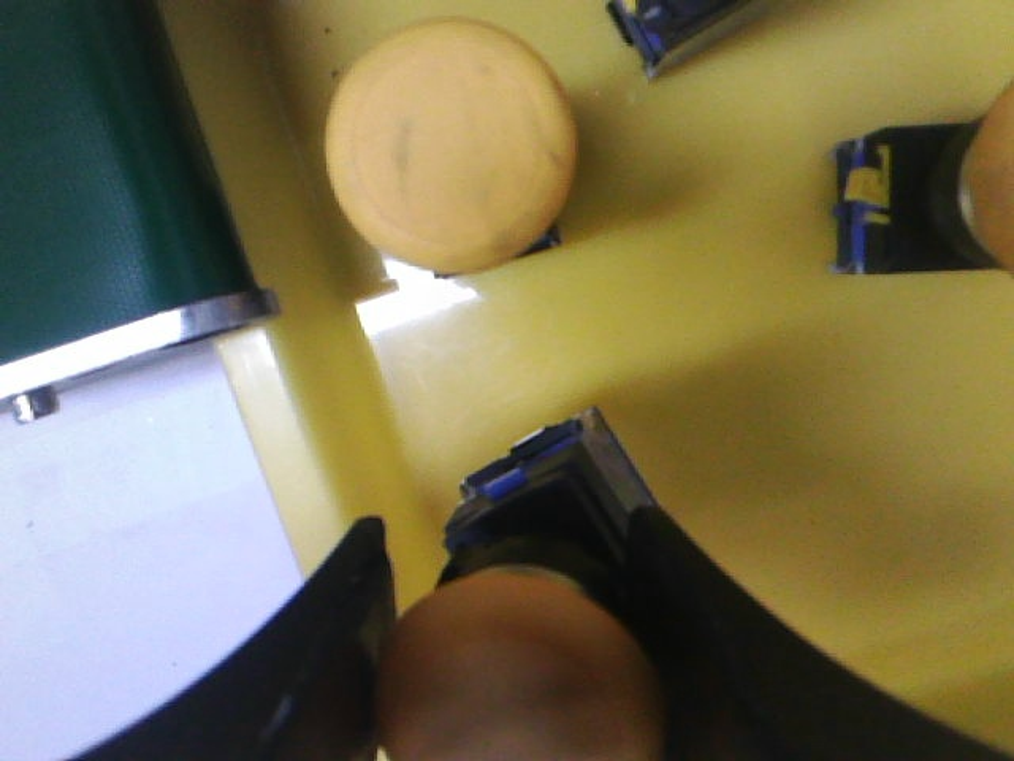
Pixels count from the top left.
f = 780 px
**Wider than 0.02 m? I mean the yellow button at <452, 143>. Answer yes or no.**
Yes.

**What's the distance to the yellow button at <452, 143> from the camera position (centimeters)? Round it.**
12 cm.

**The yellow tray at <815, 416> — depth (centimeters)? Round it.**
19 cm or so.

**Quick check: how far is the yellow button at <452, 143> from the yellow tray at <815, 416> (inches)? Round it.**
Around 5 in, point to point.

